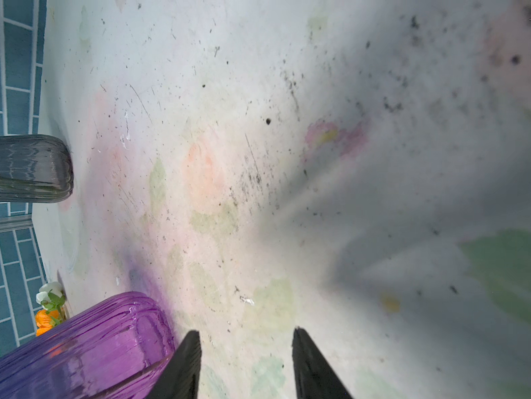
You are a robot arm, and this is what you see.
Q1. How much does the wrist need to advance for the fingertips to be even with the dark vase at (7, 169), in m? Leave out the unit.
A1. 0.259

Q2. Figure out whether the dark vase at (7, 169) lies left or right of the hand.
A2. left

